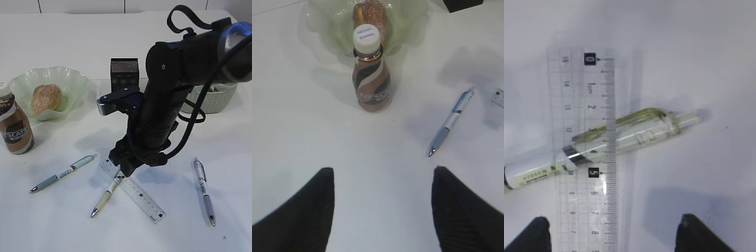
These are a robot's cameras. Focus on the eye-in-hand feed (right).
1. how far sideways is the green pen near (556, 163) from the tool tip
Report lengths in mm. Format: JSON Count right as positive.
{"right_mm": -25}
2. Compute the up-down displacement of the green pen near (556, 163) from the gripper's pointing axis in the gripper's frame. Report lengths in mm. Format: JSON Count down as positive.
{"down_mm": -3}
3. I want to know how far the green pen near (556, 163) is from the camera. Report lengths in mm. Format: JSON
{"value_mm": 160}
